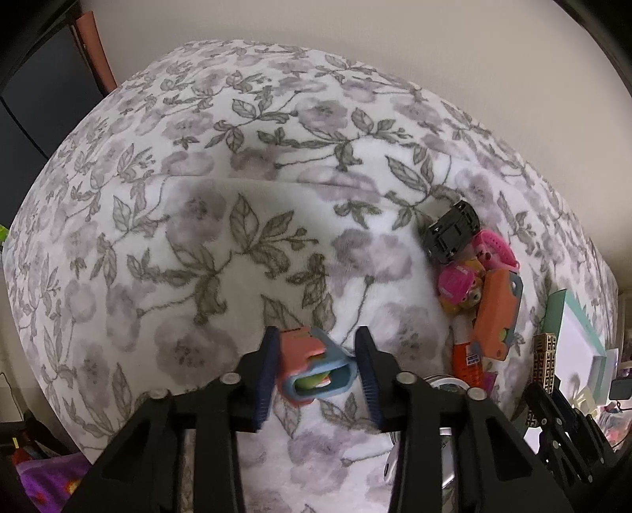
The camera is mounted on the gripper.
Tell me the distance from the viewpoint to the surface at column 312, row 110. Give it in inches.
10
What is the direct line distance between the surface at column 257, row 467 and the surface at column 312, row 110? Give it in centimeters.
36
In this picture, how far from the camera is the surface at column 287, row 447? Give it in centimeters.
15
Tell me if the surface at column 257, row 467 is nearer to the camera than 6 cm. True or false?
False
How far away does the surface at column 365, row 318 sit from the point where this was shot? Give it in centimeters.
18
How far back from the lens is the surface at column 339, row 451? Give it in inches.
6
